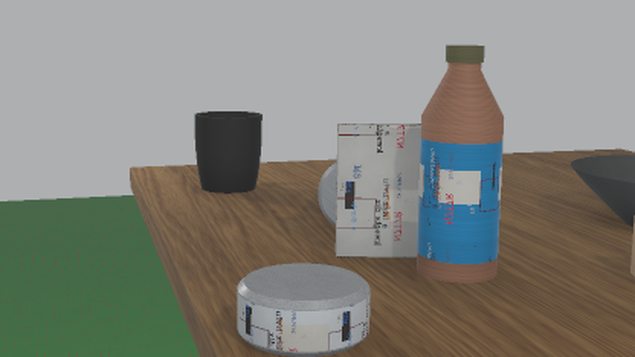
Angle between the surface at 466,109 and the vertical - 28°
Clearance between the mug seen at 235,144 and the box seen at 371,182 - 265 millimetres
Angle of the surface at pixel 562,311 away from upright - 90°
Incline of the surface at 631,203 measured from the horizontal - 45°
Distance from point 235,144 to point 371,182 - 291 millimetres
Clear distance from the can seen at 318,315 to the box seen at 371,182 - 134 millimetres
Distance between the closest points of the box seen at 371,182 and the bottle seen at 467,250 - 6 millimetres
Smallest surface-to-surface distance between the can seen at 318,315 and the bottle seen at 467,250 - 113 millimetres
